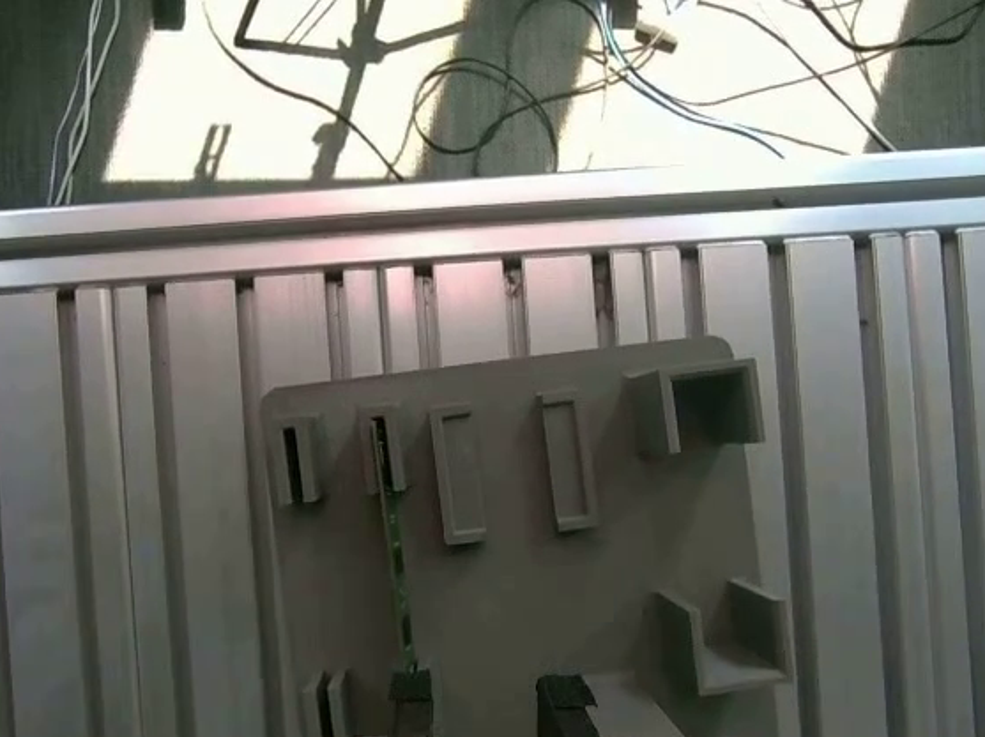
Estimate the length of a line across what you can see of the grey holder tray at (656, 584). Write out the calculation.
True span ~ 20.5 cm
Edges: (287, 633), (757, 574)
Span in pixels = sqrt((757 - 287)**2 + (633 - 574)**2) = 474 px
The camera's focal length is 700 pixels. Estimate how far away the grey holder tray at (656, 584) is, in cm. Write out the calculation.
Depth = focal length * true span / span in pixels = 700 * 20.5 / 474 = 30.3 cm
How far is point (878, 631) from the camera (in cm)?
31.0
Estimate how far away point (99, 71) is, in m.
1.141
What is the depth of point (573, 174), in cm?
31.0
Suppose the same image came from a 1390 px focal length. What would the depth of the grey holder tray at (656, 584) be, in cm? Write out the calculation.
Depth = focal length * true span / span in pixels = 1390 * 20.5 / 474 = 60.1 cm
